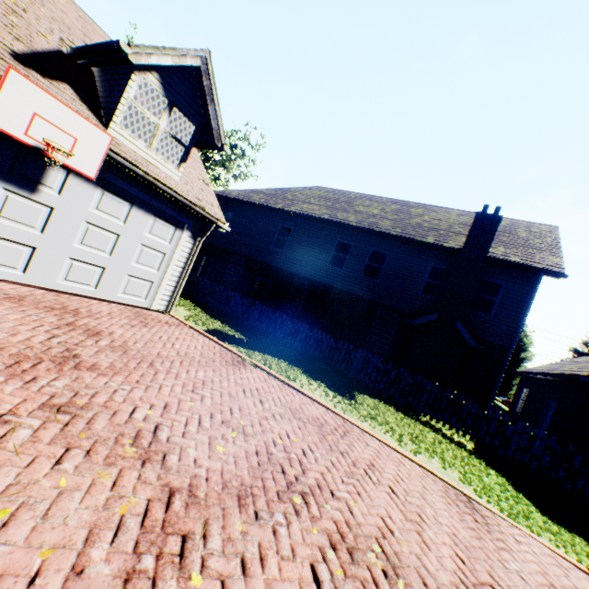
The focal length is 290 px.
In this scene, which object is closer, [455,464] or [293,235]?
[455,464]

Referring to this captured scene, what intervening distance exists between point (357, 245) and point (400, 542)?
1365cm

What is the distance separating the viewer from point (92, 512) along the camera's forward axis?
2205mm

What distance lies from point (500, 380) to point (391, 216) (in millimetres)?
10003

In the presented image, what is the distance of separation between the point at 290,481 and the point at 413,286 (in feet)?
40.0

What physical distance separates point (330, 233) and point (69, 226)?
12.4 m

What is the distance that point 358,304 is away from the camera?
15.0m

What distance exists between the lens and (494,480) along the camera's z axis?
7309mm

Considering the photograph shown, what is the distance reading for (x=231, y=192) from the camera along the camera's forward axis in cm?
2136

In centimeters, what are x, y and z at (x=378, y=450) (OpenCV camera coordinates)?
(170, 315, 595)

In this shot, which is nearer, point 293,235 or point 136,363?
point 136,363

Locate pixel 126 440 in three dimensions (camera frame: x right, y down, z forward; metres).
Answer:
(-1.77, 1.54, 3.11)

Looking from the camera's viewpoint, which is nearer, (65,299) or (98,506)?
(98,506)

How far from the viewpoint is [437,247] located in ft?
44.4

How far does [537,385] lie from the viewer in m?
15.7

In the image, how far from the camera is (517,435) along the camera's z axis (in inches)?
352

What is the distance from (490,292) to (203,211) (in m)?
12.4

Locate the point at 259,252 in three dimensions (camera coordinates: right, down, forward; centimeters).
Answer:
(-217, -263, 1852)

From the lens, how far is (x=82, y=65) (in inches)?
292

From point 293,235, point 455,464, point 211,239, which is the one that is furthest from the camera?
point 211,239

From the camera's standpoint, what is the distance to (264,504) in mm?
3053

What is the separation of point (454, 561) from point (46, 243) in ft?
29.6

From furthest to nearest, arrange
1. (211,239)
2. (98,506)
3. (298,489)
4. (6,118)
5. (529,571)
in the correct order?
(211,239), (6,118), (529,571), (298,489), (98,506)
